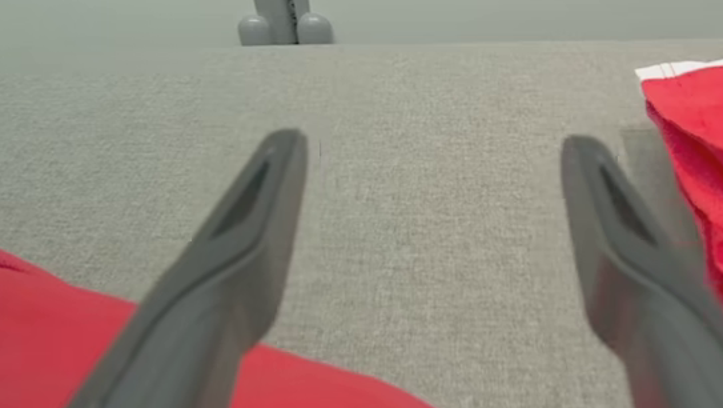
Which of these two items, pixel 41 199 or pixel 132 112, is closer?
pixel 41 199

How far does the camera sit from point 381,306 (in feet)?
0.834

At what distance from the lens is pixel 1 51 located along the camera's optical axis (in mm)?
826

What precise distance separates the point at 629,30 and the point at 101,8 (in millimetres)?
604

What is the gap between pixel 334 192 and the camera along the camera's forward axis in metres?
0.304

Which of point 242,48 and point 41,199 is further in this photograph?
point 242,48

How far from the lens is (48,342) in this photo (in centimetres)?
21.6

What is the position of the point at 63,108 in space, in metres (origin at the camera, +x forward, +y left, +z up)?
(0.398, 0.175, 0.058)

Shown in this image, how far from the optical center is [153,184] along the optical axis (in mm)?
324

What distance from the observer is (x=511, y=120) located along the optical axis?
1.096ft

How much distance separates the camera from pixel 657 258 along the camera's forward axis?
78 millimetres

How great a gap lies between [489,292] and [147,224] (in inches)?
6.06

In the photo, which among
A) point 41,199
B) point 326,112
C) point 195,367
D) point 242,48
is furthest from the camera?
point 242,48

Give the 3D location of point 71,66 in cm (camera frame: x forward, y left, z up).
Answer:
(45.1, 19.5, 9.4)

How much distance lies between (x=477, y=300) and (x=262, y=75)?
0.737ft

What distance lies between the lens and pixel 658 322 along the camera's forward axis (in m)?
0.073

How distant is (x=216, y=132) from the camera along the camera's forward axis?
35.4 cm

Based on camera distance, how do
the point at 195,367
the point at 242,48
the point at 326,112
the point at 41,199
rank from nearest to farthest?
the point at 195,367, the point at 41,199, the point at 326,112, the point at 242,48

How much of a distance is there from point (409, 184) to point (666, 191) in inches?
4.64

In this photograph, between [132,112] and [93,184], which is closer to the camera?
[93,184]

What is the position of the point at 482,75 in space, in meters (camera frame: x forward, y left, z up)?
(0.382, -0.072, 0.078)

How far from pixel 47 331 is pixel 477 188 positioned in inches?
6.87

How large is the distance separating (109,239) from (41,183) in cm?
6.5
